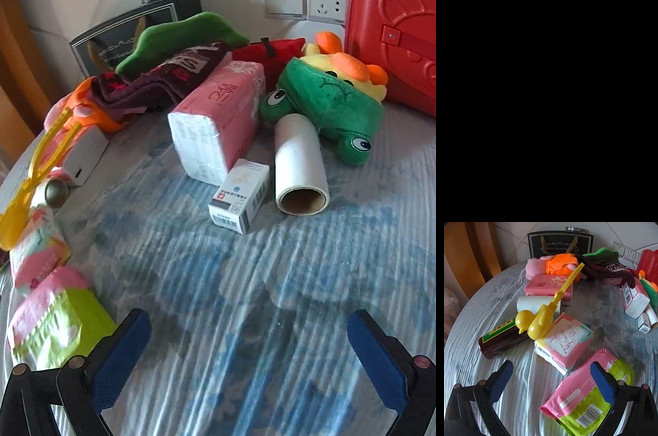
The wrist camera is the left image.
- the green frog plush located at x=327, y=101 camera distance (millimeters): 190
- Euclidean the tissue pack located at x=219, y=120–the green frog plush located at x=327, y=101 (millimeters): 107
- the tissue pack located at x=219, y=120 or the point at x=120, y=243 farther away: point at x=120, y=243
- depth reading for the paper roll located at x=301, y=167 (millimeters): 184
